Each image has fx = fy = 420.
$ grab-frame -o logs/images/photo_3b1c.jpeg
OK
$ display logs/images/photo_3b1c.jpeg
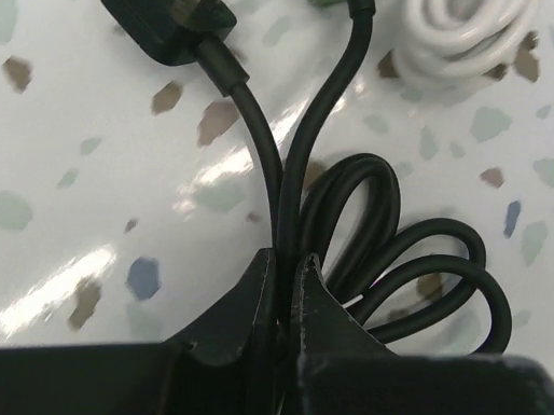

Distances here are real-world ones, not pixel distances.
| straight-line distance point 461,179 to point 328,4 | 91 millimeters |
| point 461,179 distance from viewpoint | 172 millimeters |
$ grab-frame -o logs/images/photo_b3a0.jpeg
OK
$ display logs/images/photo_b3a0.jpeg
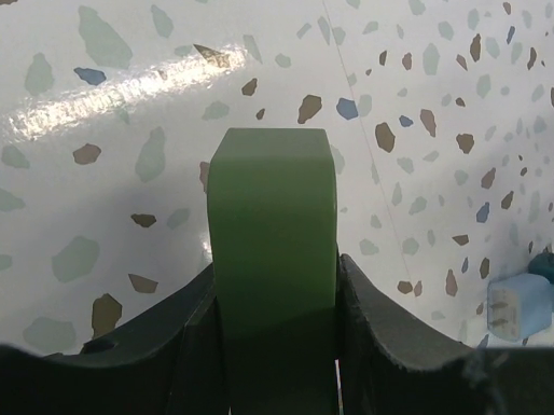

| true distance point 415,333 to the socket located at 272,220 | 37 millimeters |
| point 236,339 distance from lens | 103 millimeters |
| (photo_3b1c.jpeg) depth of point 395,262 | 169 millimeters |
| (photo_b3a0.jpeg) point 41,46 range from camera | 164 millimeters |
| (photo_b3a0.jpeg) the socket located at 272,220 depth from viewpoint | 91 millimeters |
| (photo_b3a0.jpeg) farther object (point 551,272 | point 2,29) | Point 551,272 |
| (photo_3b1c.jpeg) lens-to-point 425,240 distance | 170 millimeters |
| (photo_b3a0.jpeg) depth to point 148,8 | 181 millimeters |
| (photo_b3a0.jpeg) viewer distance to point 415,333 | 77 millimeters |
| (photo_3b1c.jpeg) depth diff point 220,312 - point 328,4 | -73 millimeters |
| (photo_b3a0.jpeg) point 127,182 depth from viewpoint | 183 millimeters |
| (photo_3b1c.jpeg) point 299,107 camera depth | 166 millimeters |
